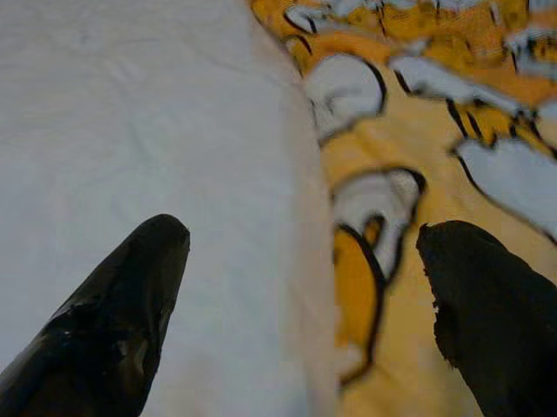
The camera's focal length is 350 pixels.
Prompt: is the camera less than 40 cm away from point (307, 173)
Response: yes

Prompt: Does point (302, 193) lie beyond 60 cm of the camera?
Response: no

Prompt: Let me know the depth of point (466, 271).
Response: 8 cm

Prompt: Measured from the camera, is point (111, 177) farther than point (338, 169)?
Response: yes

Prompt: What's the depth to point (197, 30)?
Response: 59 cm

Prompt: Work out how far point (168, 183) is from the camera's viewpoint.
Response: 31 cm

